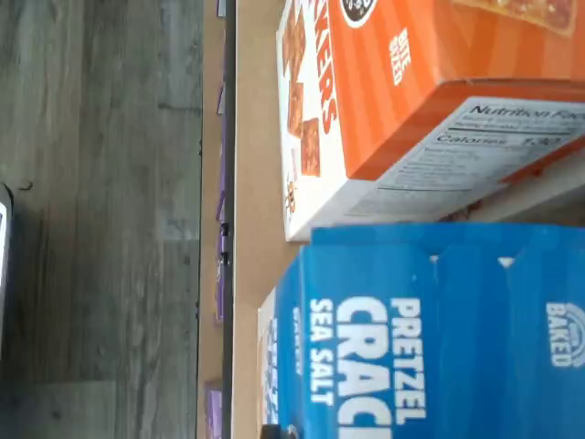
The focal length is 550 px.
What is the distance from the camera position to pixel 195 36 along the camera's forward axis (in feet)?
3.758

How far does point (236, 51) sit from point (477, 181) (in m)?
0.216

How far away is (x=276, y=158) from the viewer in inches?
13.62

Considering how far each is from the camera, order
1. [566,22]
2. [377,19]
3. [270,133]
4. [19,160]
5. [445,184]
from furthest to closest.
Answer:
[19,160]
[270,133]
[445,184]
[377,19]
[566,22]

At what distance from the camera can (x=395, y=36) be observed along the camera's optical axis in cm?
16.0

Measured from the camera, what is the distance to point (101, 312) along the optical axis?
3.240 ft

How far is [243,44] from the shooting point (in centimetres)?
35.8

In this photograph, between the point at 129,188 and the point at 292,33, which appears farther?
the point at 129,188

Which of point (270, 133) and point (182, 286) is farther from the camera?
point (182, 286)

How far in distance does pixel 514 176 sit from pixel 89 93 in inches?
40.07

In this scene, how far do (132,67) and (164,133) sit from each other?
15.0cm

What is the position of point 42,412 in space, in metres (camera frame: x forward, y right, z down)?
(0.933, -0.434, 0.308)

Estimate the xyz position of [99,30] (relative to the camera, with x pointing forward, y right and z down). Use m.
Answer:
(1.105, -0.401, -0.395)

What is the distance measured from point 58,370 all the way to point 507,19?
0.984 meters

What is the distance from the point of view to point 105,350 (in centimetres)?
97.4

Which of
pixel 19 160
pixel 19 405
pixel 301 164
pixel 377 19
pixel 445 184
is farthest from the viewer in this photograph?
pixel 19 160

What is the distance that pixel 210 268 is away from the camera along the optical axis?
0.972 meters

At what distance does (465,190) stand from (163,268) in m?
0.866

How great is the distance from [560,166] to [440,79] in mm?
148

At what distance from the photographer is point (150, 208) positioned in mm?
1047

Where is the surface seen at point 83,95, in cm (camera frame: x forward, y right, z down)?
(106.9, -41.7, -25.8)

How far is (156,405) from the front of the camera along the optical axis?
3.183ft
